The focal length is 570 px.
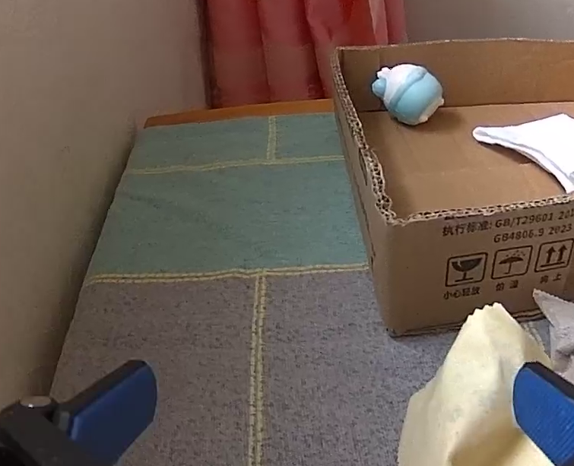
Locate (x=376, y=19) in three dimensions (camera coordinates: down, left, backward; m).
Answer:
(-0.351, -0.143, -0.877)

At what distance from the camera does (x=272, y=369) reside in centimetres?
28.3

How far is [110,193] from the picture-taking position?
1.449 ft

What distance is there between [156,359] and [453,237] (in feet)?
0.543

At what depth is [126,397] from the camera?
0.120 metres

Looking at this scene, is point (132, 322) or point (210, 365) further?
point (132, 322)

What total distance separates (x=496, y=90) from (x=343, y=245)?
22.9 centimetres

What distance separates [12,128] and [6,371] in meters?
0.132

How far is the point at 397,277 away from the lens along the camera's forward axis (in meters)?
0.262

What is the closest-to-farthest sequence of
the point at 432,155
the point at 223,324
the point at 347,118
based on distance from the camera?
the point at 223,324 → the point at 347,118 → the point at 432,155

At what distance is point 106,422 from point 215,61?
0.818 m

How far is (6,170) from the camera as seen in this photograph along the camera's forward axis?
283mm

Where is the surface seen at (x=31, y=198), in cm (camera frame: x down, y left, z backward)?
(-2.1, 15.2, -31.3)

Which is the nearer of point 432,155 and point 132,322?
point 132,322

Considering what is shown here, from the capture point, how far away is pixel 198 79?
0.828 m

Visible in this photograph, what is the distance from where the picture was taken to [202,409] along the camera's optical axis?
26.7 centimetres

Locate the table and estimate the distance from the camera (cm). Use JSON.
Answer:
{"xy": [204, 346], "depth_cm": 29.9}

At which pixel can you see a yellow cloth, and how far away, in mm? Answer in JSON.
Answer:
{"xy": [462, 430], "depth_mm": 197}

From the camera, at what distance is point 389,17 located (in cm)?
97.8
